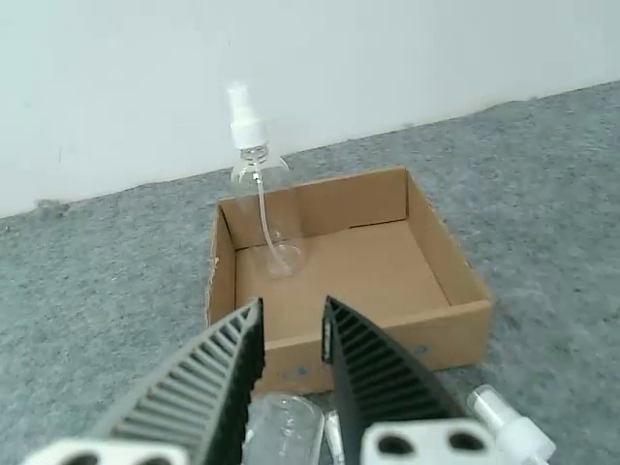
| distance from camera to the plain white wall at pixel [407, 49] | 49.6 cm |
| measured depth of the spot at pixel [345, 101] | 51.7 cm |
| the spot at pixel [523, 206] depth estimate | 39.8 cm |
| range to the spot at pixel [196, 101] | 48.1 cm |
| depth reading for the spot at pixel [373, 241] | 37.7 cm |
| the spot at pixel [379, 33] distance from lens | 47.8 cm |
